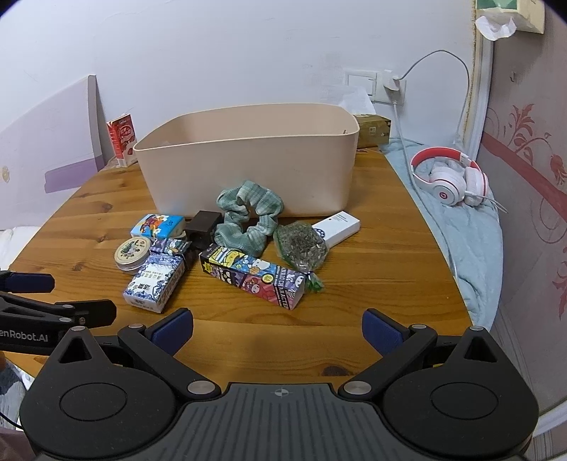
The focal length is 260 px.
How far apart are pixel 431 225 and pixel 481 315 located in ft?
0.688

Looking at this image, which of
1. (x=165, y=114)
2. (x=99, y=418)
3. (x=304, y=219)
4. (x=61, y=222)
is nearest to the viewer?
(x=99, y=418)

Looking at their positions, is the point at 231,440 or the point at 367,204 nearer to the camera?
the point at 231,440

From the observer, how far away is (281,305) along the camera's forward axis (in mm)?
242

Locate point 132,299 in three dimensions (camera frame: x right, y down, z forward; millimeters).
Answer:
(-150, 50, 232)

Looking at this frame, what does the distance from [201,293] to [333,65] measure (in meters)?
0.638

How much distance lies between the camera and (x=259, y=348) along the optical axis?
0.690 ft

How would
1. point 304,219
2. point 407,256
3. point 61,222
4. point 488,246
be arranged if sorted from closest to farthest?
1. point 407,256
2. point 304,219
3. point 61,222
4. point 488,246

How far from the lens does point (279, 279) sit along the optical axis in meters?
0.238

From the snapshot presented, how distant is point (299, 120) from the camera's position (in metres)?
0.420

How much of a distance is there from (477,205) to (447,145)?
0.289 metres

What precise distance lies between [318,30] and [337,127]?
1.204ft

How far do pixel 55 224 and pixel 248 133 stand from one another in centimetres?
43.8

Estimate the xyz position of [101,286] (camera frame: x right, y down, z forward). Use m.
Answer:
(-0.220, 0.046, 0.266)

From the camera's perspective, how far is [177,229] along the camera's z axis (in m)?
0.317

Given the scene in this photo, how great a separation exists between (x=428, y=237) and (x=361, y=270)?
0.120m

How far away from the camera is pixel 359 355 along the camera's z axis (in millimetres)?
199

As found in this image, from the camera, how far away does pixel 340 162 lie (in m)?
0.278

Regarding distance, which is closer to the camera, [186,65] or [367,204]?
[367,204]

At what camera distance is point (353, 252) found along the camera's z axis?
29.3cm

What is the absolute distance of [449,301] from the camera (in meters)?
0.230

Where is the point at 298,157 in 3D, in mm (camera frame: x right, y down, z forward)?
(18, -97, 271)

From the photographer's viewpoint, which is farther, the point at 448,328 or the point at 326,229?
the point at 326,229
